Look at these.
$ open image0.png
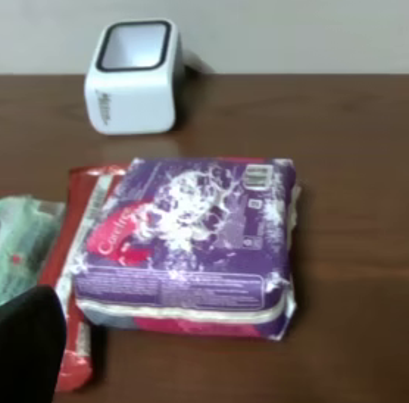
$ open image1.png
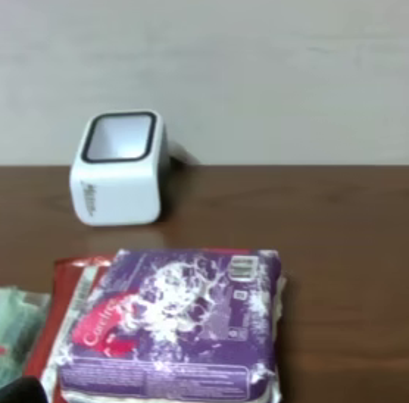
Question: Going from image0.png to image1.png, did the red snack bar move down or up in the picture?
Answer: down

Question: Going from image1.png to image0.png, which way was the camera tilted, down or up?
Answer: down

